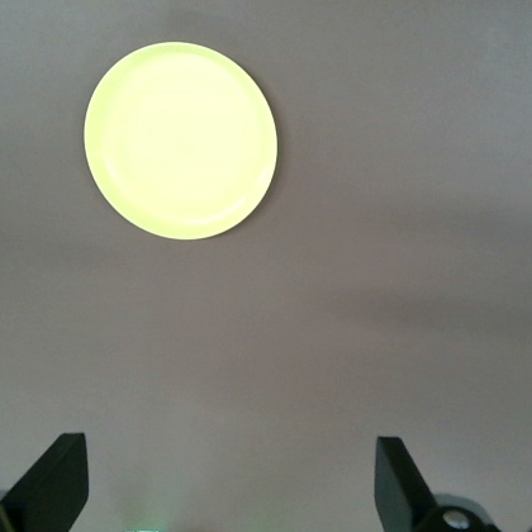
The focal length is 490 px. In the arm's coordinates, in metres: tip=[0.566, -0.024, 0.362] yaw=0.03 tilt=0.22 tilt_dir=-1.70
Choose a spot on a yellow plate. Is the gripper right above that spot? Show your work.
Yellow plate: pixel (180, 132)
Where the gripper would land: (267, 212)
Error right in the picture ≈ -0.085 m
Error up in the picture ≈ 0.082 m
Picture right, in the arm's axes = (cos(yaw), sin(yaw)) = (cos(0.03), sin(0.03)) = (1.000, 0.030)
Picture up, in the arm's axes = (-sin(yaw), cos(yaw)) = (-0.030, 1.000)
Move = error right · picture right + error up · picture up = -0.085 · (1.000, 0.030) + 0.082 · (-0.030, 1.000) = (-0.087, 0.079) m
New position = tip + move = (0.566, -0.024) + (-0.087, 0.079) = (0.479, 0.055) m
Distance to move = √((-0.087)² + 0.079²) = 0.118 m
Lined up (within 0.02 m)? 0.118 ≥ 0.02, so no
